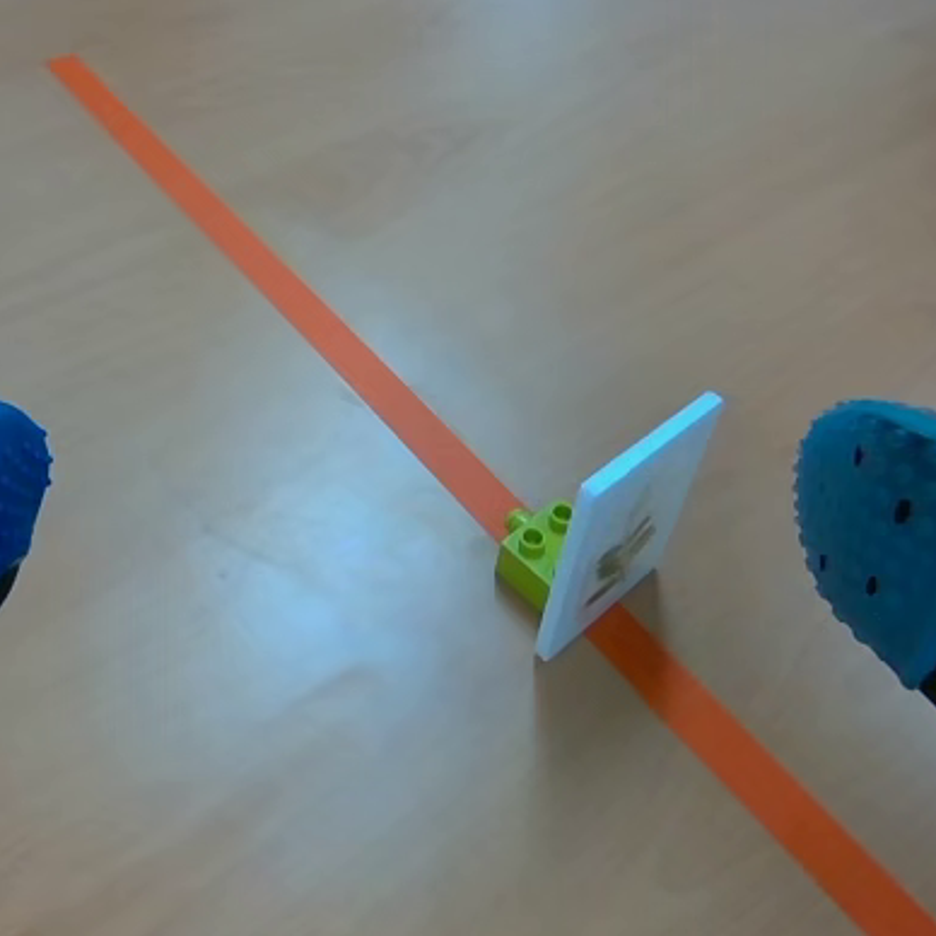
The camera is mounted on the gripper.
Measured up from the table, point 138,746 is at 0 cm.
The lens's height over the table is 31 cm.
